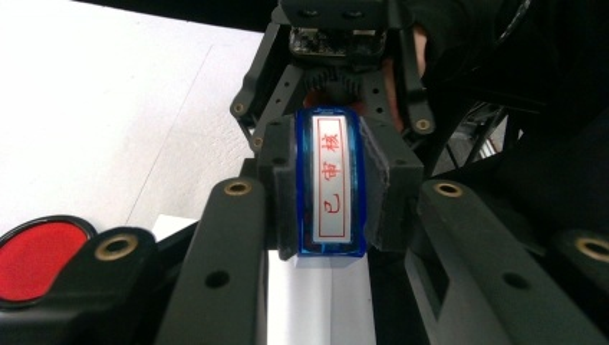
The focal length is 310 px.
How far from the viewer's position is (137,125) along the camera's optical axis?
32.1 centimetres

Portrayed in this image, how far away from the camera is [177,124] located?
0.331 meters

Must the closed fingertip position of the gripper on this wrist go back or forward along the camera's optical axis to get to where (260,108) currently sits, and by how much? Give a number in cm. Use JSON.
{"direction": "forward", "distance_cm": 6.3}

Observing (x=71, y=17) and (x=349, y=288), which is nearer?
(x=349, y=288)

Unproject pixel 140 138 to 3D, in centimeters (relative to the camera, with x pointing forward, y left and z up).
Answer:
(31.0, 16.4, 3.4)

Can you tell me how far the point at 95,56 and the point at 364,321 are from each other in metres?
0.425

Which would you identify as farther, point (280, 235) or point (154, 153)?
point (154, 153)

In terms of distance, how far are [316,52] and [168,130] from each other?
0.221 metres

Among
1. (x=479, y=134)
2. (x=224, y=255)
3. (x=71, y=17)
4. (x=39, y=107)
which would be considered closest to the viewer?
(x=224, y=255)

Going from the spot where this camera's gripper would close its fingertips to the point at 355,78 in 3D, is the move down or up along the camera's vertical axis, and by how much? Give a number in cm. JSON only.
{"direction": "up", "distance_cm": 4.5}

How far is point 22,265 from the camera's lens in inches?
8.12

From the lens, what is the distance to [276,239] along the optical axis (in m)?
0.092

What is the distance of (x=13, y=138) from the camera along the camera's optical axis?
0.285 metres

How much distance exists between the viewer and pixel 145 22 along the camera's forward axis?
0.453 metres

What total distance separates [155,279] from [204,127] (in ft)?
0.954

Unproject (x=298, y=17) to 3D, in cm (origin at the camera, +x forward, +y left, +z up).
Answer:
(15.6, 0.3, 7.8)

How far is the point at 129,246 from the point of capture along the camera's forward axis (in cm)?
6.1

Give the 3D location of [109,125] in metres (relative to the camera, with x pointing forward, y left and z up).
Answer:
(0.315, 0.198, 0.048)

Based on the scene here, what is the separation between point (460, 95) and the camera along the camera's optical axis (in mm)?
373

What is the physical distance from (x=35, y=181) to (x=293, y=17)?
0.259m

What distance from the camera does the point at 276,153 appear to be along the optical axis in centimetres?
9.0

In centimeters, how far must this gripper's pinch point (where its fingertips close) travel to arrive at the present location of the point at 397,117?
7.4

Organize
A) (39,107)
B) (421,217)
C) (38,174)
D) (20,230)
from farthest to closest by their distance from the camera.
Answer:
(39,107)
(38,174)
(20,230)
(421,217)

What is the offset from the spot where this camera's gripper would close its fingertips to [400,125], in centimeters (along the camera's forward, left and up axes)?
(5.3, -4.4, 1.9)

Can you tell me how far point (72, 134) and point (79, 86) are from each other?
7.8cm

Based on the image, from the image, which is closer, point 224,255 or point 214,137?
point 224,255

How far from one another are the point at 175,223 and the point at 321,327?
0.140m
